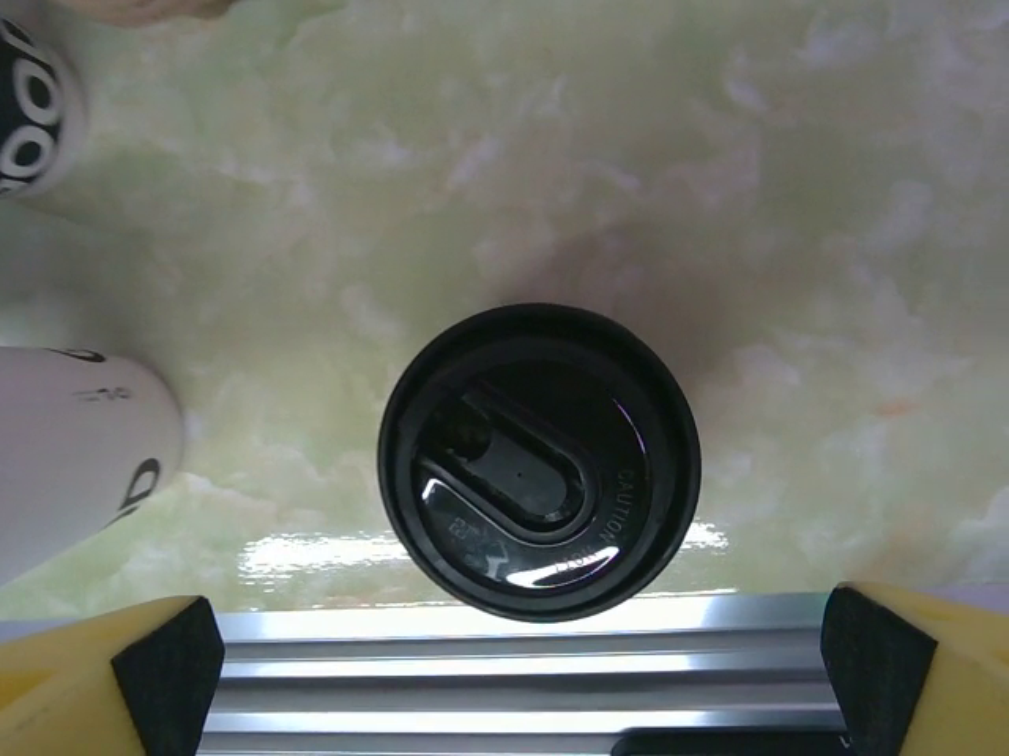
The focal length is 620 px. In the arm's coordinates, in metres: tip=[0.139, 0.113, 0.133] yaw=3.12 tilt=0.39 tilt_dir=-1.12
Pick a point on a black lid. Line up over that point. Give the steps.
Black lid: pixel (541, 449)
Spot straight below the gripper: (564, 501)
Gap right in the image ≈ -0.005 m
Gap up in the image ≈ 0.013 m
Image right, in the arm's axes = (cos(yaw), sin(yaw)) = (cos(3.12), sin(3.12)) = (-1.000, 0.022)
Image up, in the arm's axes = (-sin(yaw), cos(yaw)) = (-0.022, -1.000)
Move = gap right × image right + gap up × image up = -0.005 × (-1.000, 0.022) + 0.013 × (-0.022, -1.000) = (0.005, -0.013) m
Target = tip + move = (0.139, 0.113) + (0.005, -0.013) = (0.144, 0.100) m
Length of the move = √(0.005² + (-0.013)²) = 0.014 m
Lined up to begin with (within 0.02 m)? 0.014 < 0.02, so yes
